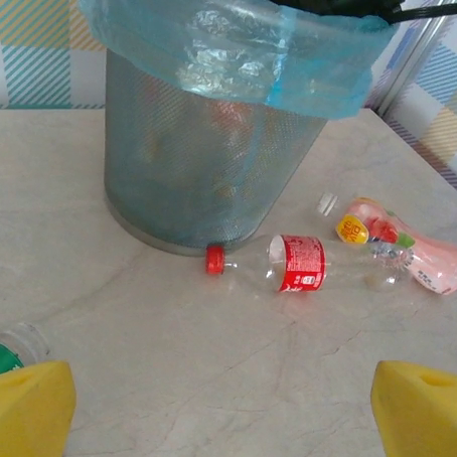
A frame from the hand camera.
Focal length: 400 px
<question>If a marble started at the red-label bottle at column 301, row 264 and rolled straight toward the left edge of the photo, would it cross the photo's centre line?</question>
<answer>Yes.</answer>
<question>If your eyes travel up the frame, which of the green-cap bottle at column 4, row 354 or the blue liner is the final one they meet?</question>
<answer>The blue liner.</answer>
<question>A caption banner slides in from one edge of the photo. From which edge, top or bottom, must it come to cover the blue liner before the red-label bottle at column 301, row 264?</question>
<answer>Top.</answer>
<question>For the red-label bottle at column 301, row 264 and the blue liner to be equally far from the camera by moving only the red-label bottle at column 301, row 264, should the red-label bottle at column 301, row 264 go toward the camera or away from the camera?</question>
<answer>Toward the camera.</answer>
<question>If you average the pixel positions of the blue liner and the green-cap bottle at column 4, row 354, is the result to the right or left of the green-cap bottle at column 4, row 354?</question>
<answer>Right.</answer>
<question>If you packed items into a bag while scanning the picture left to right, would the red-label bottle at column 301, row 264 go in after the blue liner?</question>
<answer>Yes.</answer>
